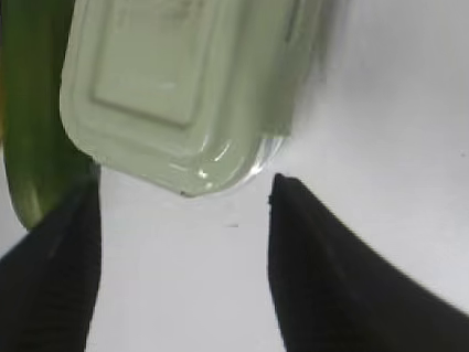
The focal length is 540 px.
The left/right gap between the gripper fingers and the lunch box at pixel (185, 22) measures 3 millimetres right.
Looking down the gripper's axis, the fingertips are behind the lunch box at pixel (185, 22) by 96 millimetres.
